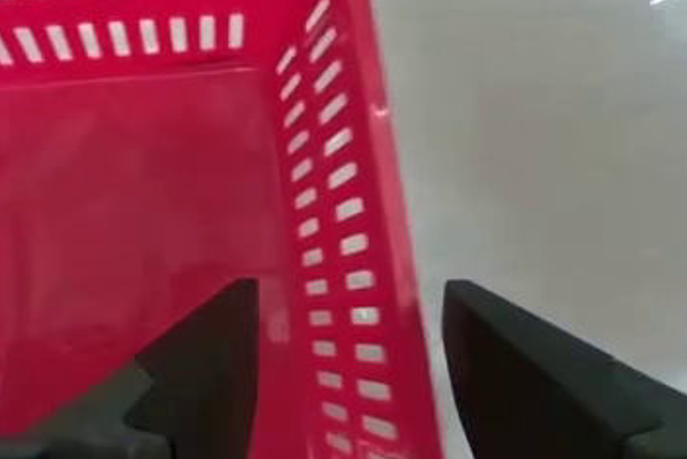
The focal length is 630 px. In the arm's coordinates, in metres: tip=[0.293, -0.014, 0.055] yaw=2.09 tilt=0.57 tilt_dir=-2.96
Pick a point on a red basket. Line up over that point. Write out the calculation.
Red basket: pixel (38, 120)
Spot straight below the gripper: (305, 308)
Gap right in the image ≈ -0.066 m
Gap up in the image ≈ 0.048 m
Image right, in the arm's axes = (cos(yaw), sin(yaw)) = (cos(2.09), sin(2.09)) = (-0.496, 0.868)
Image up, in the arm's axes = (-sin(yaw), cos(yaw)) = (-0.868, -0.496)
Move = gap right × image right + gap up × image up = -0.066 × (-0.496, 0.868) + 0.048 × (-0.868, -0.496) = (-0.009, -0.081) m
Target = tip + move = (0.293, -0.014) + (-0.009, -0.081) = (0.284, -0.095) m
Distance to move = √((-0.009)² + (-0.081)²) = 0.081 m
Lined up before moving (within 0.02 m)? 0.081 ≥ 0.02, so no
